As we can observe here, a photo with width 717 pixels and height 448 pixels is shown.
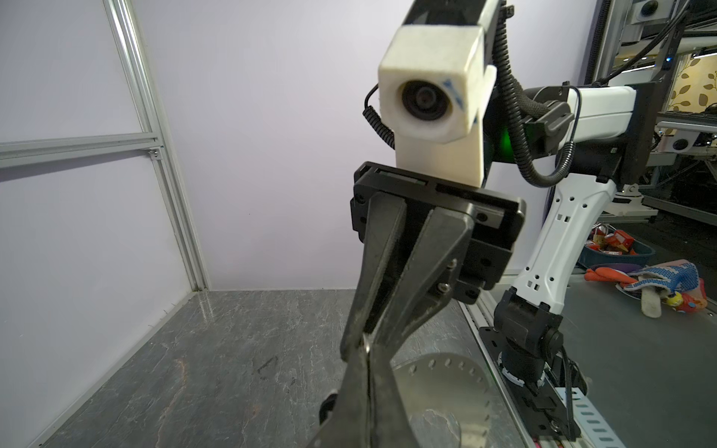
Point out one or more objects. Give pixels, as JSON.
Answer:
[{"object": "key ring", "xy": [434, 382]}]

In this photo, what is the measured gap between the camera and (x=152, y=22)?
560mm

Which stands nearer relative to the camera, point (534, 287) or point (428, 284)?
point (428, 284)

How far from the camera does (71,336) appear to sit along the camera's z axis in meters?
0.456

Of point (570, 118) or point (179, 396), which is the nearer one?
point (570, 118)

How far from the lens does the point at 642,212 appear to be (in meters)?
0.983

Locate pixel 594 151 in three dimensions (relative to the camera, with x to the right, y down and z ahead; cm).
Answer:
(31.7, -8.9, 34.3)

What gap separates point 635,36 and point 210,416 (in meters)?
1.055

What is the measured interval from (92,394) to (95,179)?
375 millimetres

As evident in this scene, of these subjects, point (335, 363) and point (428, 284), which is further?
point (335, 363)

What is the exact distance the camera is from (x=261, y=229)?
71.2cm

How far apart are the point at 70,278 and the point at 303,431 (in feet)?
1.616

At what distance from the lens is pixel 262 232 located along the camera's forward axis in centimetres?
71.4

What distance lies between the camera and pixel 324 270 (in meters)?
0.745

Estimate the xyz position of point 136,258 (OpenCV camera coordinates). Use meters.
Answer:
(-0.525, 0.082, 0.585)

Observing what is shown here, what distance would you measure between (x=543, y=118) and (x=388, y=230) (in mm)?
159

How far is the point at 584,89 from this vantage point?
10.98 inches

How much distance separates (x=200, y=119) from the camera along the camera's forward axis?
622mm
